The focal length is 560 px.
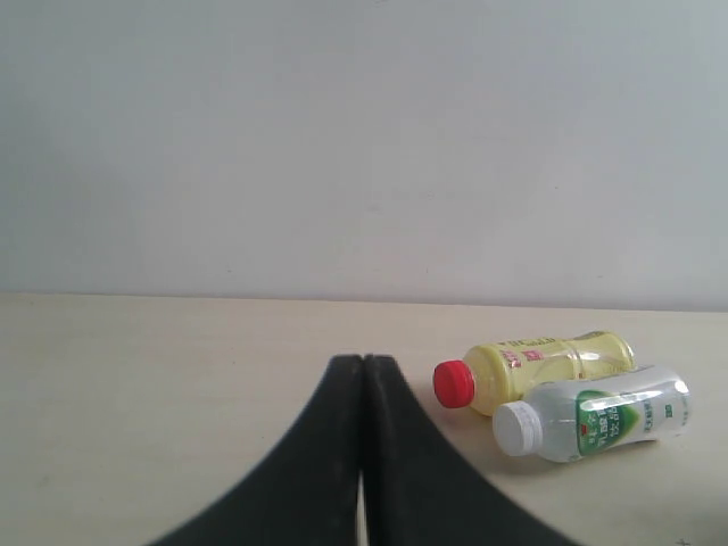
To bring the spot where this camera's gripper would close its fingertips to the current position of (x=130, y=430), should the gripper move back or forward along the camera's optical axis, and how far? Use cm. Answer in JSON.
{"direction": "forward", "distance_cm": 33.2}

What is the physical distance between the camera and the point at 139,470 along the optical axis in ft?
1.355

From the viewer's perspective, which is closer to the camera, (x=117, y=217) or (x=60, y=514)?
(x=60, y=514)

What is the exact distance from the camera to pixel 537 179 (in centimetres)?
71.5

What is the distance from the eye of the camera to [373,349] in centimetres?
60.9

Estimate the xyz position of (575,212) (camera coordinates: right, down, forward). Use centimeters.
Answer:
(28.0, -4.7, 74.0)

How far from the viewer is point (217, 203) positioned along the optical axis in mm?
663

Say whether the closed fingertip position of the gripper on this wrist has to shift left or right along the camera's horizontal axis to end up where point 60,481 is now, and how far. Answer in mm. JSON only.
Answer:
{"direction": "left", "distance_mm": 212}

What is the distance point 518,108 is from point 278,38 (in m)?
0.293

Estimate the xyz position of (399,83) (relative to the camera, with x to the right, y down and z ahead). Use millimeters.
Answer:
(44, -188, 644)

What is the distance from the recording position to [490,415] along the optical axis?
502mm

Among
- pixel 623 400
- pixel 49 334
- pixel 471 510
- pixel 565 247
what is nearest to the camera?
pixel 471 510

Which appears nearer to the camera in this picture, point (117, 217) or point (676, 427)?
point (676, 427)

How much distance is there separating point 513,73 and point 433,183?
0.157 m

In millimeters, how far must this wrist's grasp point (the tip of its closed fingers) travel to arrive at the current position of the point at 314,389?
425

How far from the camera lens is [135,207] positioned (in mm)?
651

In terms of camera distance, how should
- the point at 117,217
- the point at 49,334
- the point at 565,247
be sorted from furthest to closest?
the point at 565,247
the point at 117,217
the point at 49,334

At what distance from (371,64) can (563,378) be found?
387 millimetres

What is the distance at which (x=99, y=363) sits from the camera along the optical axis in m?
0.538

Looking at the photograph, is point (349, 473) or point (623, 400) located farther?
point (623, 400)

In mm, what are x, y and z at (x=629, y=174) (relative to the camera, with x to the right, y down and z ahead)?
(347, -95, 731)

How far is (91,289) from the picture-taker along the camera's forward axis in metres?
0.677

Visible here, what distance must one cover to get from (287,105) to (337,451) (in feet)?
1.940

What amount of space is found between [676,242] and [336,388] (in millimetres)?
810

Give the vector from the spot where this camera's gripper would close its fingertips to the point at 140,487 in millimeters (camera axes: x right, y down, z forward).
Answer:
(-157, 137, 279)

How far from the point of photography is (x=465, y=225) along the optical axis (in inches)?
28.46

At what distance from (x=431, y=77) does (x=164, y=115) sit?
0.303 meters
